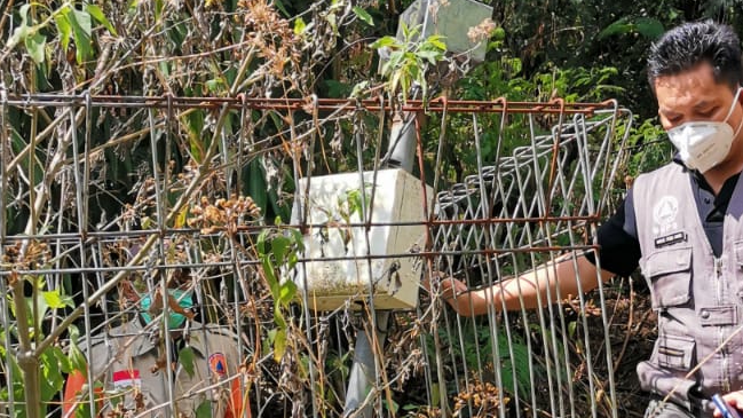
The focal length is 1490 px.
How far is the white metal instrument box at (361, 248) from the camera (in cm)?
228.9
